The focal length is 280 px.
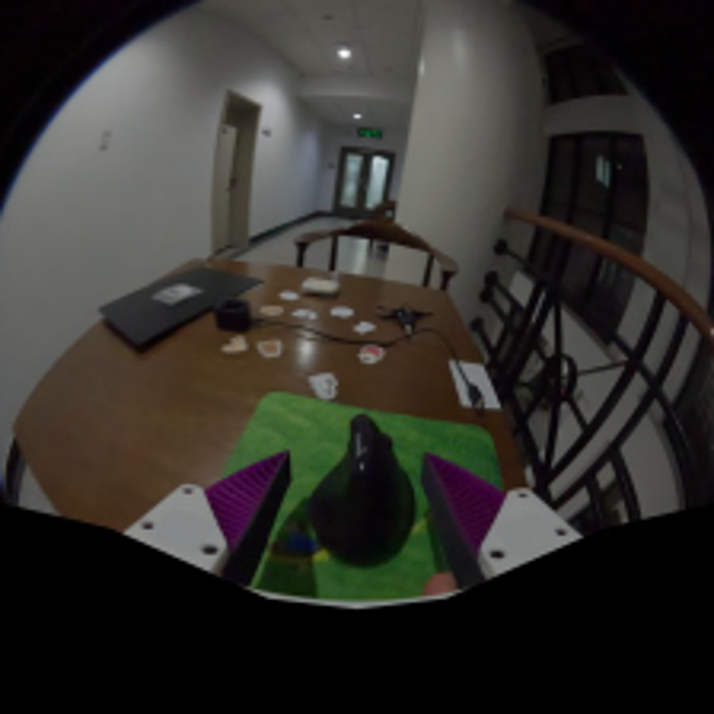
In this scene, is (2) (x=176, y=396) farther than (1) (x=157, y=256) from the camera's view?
No

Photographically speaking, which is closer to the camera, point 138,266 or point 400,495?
point 400,495

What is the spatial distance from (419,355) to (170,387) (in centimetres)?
34.3

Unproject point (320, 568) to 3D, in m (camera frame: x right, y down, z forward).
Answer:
(-0.027, 0.152, 0.154)

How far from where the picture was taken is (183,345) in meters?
0.342

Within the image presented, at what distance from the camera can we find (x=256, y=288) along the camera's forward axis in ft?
1.732

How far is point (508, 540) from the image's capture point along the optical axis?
6.8 centimetres

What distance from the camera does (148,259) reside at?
165.3cm

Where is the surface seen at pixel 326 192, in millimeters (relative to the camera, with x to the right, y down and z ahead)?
(-729, -3860, 5777)

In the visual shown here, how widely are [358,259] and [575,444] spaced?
3478 millimetres

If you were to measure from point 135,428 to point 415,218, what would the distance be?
159.3 cm

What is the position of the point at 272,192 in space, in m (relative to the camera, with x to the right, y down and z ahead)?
(-1.307, -2.507, 3.617)

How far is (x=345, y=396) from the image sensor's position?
314 mm

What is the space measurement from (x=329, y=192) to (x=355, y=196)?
0.616m

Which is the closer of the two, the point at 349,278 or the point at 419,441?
the point at 419,441

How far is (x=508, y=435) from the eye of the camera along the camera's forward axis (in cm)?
29.2

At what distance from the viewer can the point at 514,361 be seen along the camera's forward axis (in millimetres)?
1017

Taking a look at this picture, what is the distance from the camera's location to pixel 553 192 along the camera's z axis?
3454mm

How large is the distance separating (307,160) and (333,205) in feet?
5.267

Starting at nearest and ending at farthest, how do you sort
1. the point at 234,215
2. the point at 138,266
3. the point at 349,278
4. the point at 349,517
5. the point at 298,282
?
1. the point at 349,517
2. the point at 298,282
3. the point at 349,278
4. the point at 138,266
5. the point at 234,215

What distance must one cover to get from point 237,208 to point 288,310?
3454 millimetres

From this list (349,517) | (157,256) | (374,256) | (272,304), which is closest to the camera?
(349,517)

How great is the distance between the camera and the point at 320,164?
5174 mm
